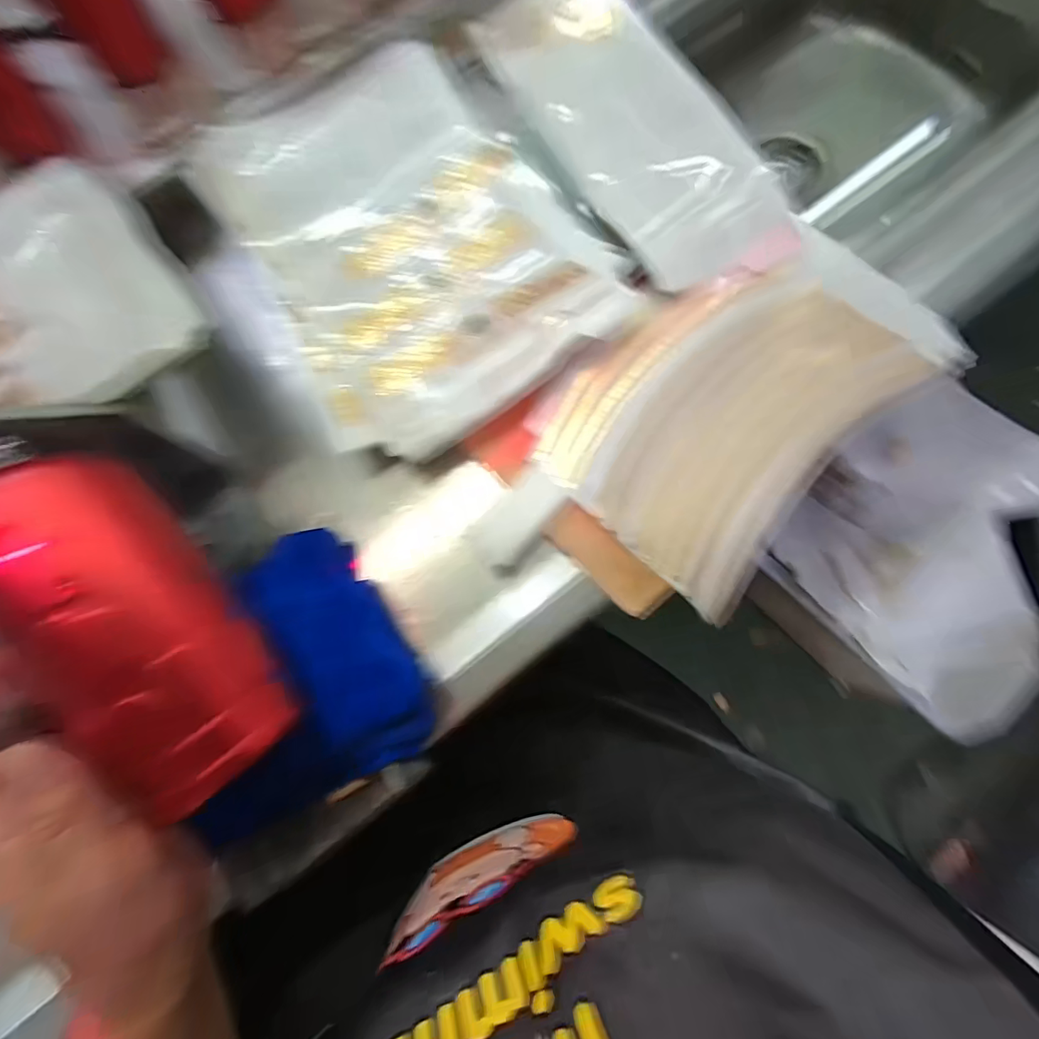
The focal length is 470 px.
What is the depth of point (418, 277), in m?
0.342
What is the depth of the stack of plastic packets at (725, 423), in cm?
30.8
